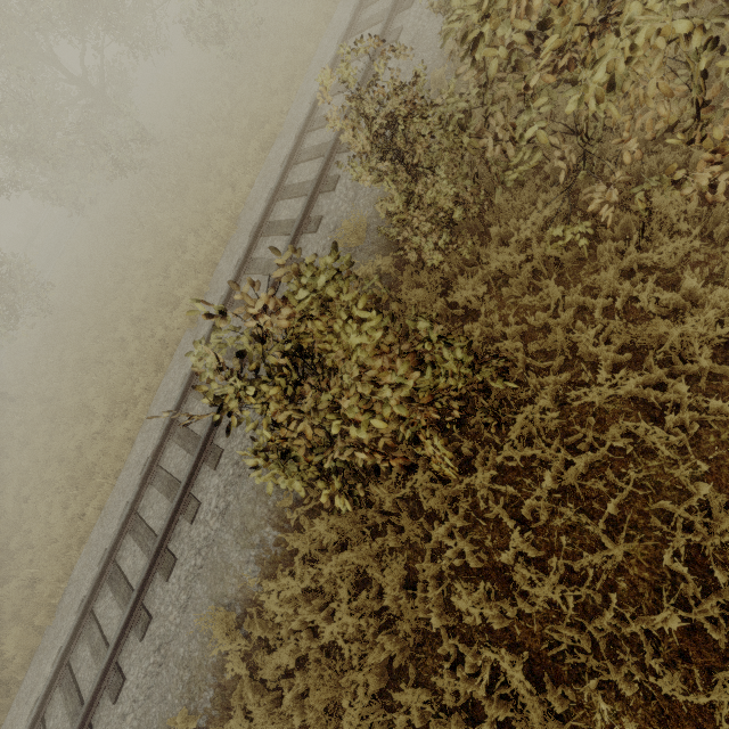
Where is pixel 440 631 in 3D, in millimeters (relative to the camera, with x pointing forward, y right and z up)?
(4562, 948, -3343)

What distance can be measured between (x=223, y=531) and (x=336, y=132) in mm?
8594

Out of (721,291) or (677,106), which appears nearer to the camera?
(677,106)

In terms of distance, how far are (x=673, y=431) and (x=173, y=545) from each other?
7.97 m

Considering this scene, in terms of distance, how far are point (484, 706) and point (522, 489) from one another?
2.43 meters

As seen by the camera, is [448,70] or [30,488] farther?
[30,488]

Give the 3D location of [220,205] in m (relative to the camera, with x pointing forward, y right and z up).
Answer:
(11.41, -4.51, 4.97)

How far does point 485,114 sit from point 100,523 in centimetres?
1153

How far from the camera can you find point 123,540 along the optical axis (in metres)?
7.84

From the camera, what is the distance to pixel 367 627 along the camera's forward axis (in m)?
4.95

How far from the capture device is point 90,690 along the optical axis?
6.42 m

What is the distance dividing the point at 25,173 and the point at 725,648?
26.1 metres

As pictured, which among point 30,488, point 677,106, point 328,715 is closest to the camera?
point 677,106

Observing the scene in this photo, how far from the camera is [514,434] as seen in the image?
14.3ft

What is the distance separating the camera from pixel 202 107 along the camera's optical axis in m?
16.9

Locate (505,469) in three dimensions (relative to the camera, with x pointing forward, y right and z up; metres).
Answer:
(4.78, 1.85, -1.38)

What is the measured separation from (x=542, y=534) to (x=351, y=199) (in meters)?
6.85

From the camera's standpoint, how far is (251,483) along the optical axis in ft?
21.4

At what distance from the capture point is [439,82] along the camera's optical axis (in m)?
7.44

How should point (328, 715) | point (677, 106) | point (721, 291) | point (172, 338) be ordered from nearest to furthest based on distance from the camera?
point (677, 106), point (721, 291), point (328, 715), point (172, 338)

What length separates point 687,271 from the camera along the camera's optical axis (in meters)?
4.24

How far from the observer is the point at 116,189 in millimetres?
20797

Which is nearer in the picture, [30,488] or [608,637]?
[608,637]
